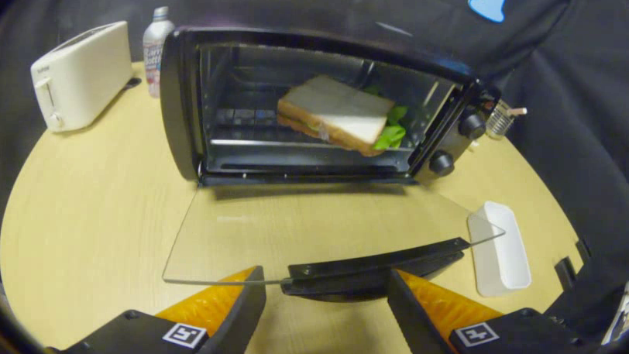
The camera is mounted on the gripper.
1. I'd like the distance from the camera to the point at (258, 243). Report lengths in inches.
About 9.7 in.
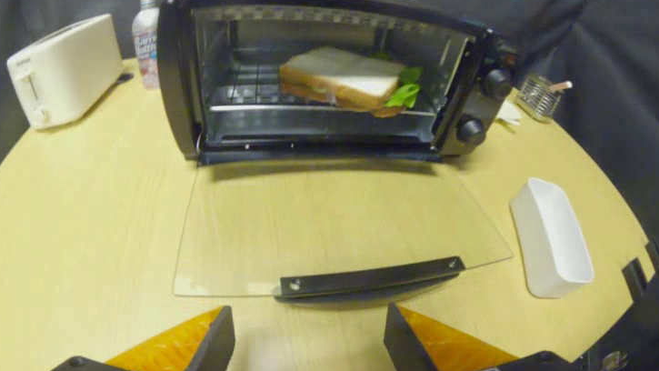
2. I'd like the distance from the camera to the point at (187, 5). Report lengths in inches.
About 6.6 in.
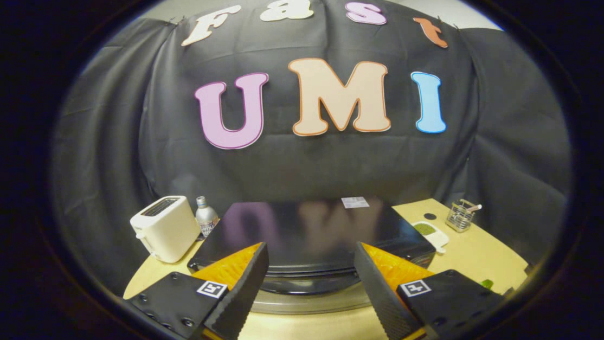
3. I'd like the distance from the camera to the point at (378, 129). Report lengths in inches.
About 22.9 in.
